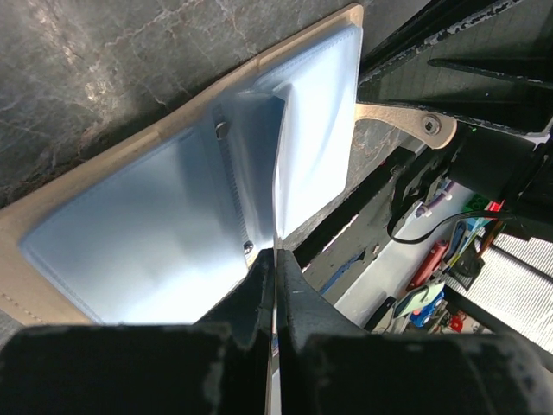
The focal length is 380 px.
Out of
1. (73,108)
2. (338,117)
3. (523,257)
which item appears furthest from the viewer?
(523,257)

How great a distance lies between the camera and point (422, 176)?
0.326 m

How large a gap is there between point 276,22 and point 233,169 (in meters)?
0.053

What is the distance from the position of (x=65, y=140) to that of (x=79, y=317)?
0.200ft

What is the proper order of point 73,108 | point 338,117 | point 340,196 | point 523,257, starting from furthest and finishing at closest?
point 523,257, point 340,196, point 338,117, point 73,108

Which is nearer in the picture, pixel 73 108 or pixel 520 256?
pixel 73 108

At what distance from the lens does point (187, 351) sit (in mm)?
32

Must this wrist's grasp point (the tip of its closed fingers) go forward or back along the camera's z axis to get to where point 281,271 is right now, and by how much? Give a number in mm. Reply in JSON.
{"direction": "back", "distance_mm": 34}

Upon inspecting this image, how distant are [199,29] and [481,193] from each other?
32.5cm

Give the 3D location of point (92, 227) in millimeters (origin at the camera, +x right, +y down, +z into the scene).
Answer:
(-53, 6, 109)

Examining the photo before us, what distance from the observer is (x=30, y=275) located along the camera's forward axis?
0.336ft

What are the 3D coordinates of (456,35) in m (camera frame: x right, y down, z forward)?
(0.067, -0.064, 0.138)

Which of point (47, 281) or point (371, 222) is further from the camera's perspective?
point (371, 222)

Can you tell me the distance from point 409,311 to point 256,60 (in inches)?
27.16

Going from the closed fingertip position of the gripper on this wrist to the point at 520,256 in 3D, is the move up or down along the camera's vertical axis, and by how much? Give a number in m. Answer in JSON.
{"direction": "down", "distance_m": 0.477}

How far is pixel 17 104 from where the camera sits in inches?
3.23

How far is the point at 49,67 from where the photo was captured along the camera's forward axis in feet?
0.271

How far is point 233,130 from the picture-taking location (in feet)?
0.434

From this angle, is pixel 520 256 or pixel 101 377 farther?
pixel 520 256

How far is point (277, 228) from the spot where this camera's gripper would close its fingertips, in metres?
0.033

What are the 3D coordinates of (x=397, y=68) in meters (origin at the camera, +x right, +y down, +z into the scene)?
(0.050, -0.058, 0.155)

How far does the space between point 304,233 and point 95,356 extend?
0.672 ft

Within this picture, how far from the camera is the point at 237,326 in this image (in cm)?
7.5

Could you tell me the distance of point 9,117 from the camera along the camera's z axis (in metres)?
0.082

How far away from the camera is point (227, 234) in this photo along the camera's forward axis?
16.2cm

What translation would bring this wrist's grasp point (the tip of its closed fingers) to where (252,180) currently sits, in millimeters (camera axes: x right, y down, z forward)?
(-10, -30, 6)

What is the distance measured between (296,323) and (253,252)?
112mm
